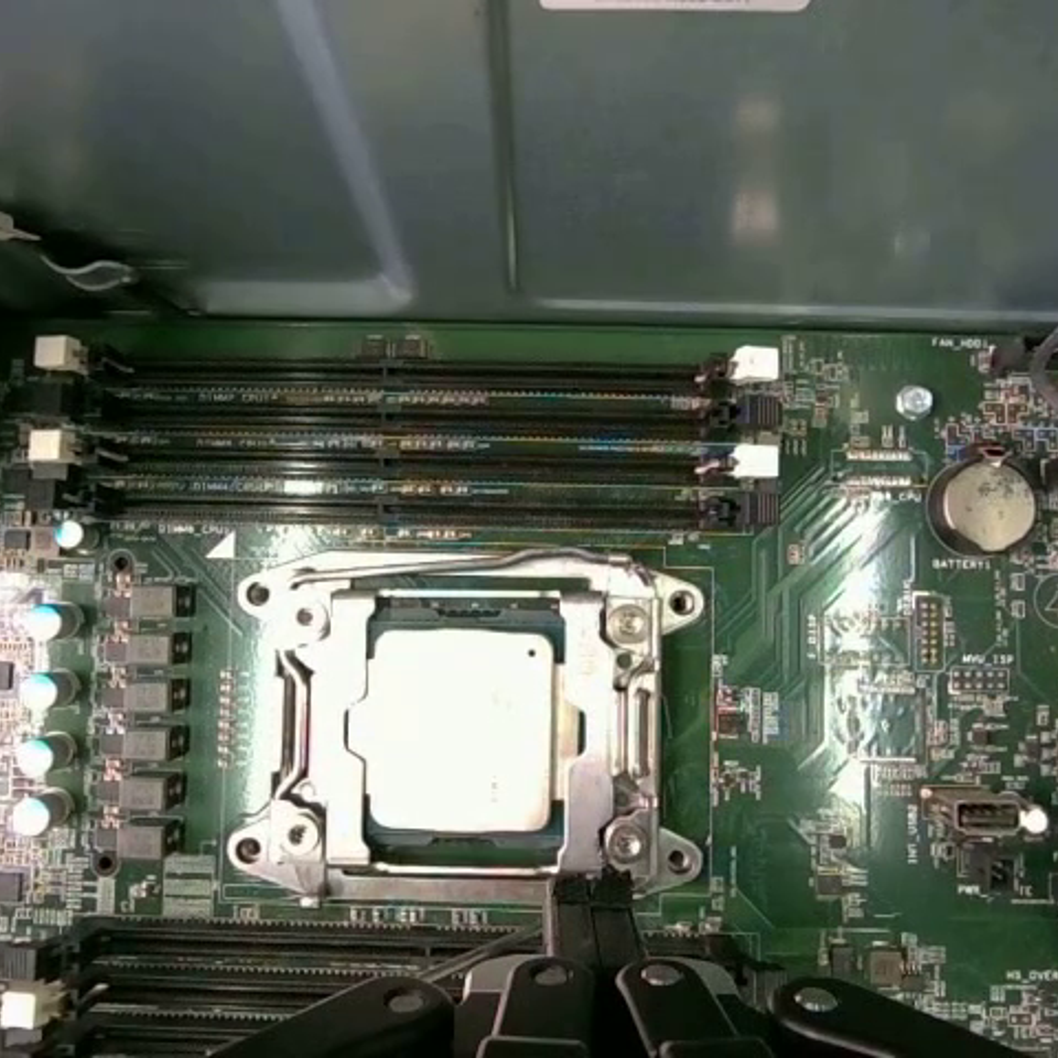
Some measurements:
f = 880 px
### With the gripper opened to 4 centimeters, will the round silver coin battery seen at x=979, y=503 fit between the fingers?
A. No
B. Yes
B

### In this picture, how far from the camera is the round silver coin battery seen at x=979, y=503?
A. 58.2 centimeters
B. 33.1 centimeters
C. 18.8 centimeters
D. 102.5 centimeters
C

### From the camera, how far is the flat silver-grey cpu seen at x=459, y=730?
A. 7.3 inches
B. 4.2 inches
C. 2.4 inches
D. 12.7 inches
A

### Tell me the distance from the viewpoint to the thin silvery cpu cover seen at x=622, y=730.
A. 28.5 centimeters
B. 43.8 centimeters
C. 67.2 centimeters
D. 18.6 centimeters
D

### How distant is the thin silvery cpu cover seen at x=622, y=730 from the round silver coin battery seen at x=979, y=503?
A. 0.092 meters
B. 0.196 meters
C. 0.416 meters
A

